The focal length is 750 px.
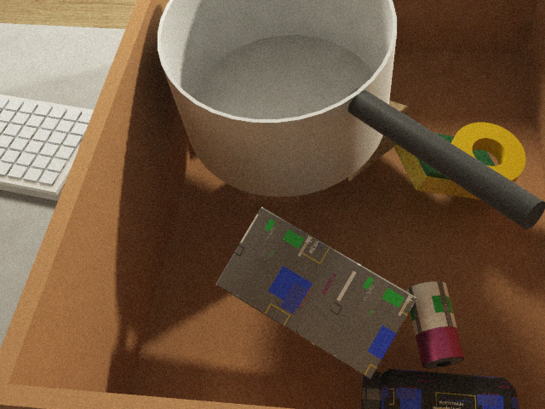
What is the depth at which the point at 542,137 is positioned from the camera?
31.22 inches

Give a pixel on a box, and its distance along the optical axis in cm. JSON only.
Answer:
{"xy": [316, 292], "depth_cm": 56.2}

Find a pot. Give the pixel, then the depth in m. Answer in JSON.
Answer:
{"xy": [298, 79], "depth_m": 0.734}

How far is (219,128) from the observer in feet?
1.966

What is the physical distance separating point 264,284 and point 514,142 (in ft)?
0.971

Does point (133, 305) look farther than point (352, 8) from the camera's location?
No

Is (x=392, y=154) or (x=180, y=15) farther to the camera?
(x=392, y=154)

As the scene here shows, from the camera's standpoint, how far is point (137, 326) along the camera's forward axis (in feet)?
2.163

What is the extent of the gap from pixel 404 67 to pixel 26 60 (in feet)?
1.568

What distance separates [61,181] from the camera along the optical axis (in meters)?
0.799

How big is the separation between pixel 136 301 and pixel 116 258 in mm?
74

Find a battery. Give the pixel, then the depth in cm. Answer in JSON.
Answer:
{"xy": [435, 325], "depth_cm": 57.2}

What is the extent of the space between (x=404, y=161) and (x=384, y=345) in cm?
22.9

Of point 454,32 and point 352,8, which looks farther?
point 454,32

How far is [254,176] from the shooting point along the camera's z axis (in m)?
0.649

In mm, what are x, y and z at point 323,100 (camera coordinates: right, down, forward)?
(49, -100, 719)

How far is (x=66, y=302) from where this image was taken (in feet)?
1.630

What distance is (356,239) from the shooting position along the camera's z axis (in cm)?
73.9

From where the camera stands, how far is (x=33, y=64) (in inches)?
37.47

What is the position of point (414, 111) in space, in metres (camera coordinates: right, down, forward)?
(0.161, -0.106, 0.851)
